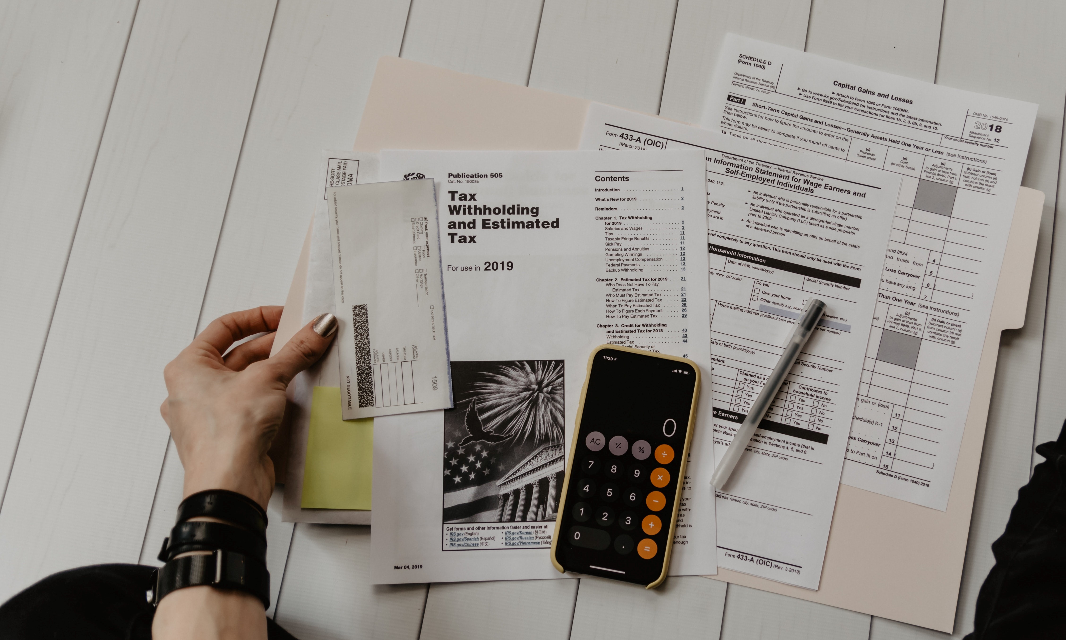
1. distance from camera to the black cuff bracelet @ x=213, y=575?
I'd estimate 15.3 in.
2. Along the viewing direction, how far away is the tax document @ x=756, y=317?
Roughly 18.5 in from the viewpoint.
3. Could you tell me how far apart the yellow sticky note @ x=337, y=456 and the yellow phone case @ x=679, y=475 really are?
Close to 8.6 in.
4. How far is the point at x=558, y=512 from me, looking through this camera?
17.7 in.
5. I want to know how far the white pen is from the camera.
Depth: 18.1 in.
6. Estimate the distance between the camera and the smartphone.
Estimated at 17.7 in.
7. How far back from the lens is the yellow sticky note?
Depth: 17.8 in.
